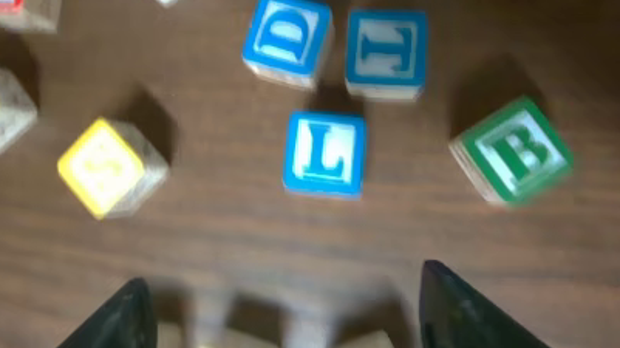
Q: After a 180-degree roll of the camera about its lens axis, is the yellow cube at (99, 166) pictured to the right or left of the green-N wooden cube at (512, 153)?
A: Right
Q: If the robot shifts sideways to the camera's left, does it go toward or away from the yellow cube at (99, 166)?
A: Toward
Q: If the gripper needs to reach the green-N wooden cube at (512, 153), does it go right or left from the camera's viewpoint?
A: Right
